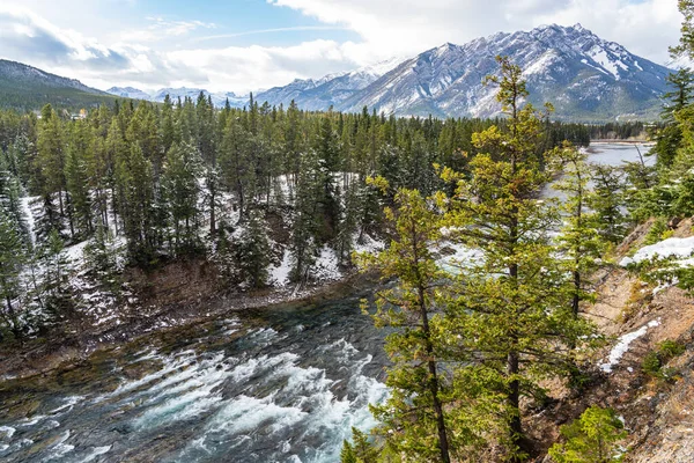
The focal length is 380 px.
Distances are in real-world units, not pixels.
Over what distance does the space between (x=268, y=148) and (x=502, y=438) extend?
55.3 m

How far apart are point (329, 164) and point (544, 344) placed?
50.8 metres

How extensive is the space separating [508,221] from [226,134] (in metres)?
50.7

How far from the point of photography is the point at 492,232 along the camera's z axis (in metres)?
12.6

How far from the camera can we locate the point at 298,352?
32.2m

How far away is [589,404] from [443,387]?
6.33 metres

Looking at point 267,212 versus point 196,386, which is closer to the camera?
point 196,386

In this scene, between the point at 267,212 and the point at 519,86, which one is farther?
the point at 267,212

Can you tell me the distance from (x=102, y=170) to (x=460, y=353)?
62930 mm

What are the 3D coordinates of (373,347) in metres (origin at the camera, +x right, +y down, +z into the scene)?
(2.18, 9.75, 31.72)

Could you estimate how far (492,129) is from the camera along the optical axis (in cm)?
1176

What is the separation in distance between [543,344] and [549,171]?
558 cm

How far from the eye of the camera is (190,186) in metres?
47.4

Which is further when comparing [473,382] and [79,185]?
[79,185]

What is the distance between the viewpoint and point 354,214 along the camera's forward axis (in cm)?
5391

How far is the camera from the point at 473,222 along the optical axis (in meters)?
12.4

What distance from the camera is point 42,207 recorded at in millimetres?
58531

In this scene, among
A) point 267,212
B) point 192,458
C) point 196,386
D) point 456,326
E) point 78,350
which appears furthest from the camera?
point 267,212

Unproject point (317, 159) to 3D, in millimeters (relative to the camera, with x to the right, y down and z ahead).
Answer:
(-4418, -10829, 56625)

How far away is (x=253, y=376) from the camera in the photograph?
28406 millimetres

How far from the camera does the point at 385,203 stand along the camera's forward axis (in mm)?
68812

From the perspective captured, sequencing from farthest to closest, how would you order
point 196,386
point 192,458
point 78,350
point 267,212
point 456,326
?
1. point 267,212
2. point 78,350
3. point 196,386
4. point 192,458
5. point 456,326

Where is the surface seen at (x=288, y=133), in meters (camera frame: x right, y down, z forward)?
(-11.26, -18.84, 72.88)
